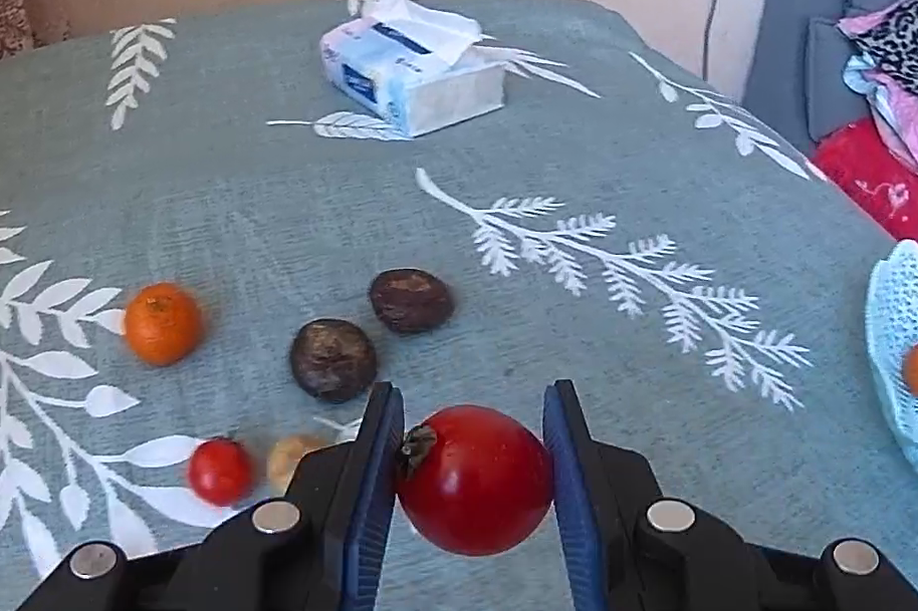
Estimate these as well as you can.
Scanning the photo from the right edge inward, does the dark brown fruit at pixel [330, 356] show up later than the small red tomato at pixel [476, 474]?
Yes.

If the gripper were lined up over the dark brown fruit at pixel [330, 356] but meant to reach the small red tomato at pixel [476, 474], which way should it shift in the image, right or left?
Right.

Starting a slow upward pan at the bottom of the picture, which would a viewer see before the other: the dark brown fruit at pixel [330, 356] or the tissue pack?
The dark brown fruit.

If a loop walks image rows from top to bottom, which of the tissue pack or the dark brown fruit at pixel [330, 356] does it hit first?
The tissue pack.

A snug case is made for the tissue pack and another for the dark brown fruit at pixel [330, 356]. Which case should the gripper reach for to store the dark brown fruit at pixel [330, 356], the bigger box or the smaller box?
The smaller box.

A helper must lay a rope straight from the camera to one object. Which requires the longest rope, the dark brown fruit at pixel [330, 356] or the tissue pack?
The tissue pack.

